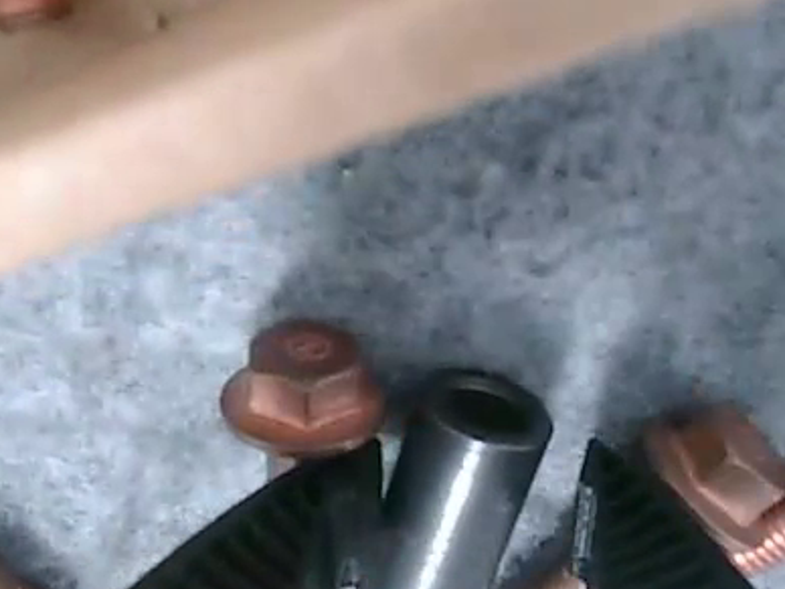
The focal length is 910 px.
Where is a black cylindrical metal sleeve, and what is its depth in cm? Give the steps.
Position in the image: (476, 442)
Edge pixels: (392, 486), (510, 532)
Apparent size = sqrt((510 - 392)^2 + (532 - 486)^2) = 127 px
Real size ≈ 1.6 cm
Depth = focal length * real size / apparent size = 910 * 1.6 / 127 = 11.5 cm
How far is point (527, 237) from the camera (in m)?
0.12
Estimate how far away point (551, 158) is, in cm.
11.2
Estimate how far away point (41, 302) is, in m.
0.12
